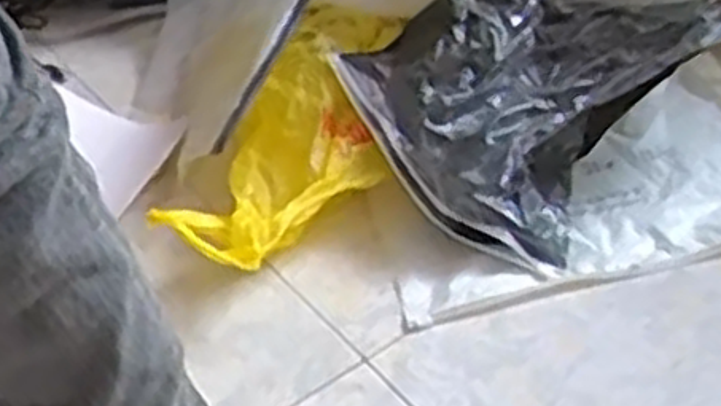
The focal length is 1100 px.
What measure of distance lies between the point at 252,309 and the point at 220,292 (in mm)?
34

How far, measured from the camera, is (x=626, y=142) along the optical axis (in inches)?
38.64

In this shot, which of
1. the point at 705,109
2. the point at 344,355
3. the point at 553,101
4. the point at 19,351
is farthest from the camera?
the point at 705,109

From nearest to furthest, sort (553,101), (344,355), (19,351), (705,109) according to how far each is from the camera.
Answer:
1. (19,351)
2. (344,355)
3. (553,101)
4. (705,109)

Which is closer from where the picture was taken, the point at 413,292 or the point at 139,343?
the point at 139,343

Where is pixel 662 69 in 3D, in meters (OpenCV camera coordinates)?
(0.247, -0.109, 0.885)

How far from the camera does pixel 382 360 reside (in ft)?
2.651

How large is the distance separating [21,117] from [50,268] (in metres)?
0.070

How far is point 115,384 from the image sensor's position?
52.9cm

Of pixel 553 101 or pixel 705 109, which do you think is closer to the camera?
pixel 553 101

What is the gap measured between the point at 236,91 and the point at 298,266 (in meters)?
0.166

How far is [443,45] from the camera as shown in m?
0.910

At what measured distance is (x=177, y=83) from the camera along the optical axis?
106.0 centimetres

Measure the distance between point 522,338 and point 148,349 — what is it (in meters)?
0.364

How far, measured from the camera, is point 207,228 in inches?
33.08

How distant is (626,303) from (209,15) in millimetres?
484

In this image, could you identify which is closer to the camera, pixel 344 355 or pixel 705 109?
pixel 344 355

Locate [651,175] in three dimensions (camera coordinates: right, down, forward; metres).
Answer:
(0.257, -0.024, 0.957)

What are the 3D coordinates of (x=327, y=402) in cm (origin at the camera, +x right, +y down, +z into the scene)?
(-2.3, 14.0, 77.9)

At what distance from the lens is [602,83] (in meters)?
0.909

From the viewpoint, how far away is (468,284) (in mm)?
863

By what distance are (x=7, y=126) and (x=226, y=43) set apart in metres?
0.583

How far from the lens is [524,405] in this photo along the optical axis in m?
0.774
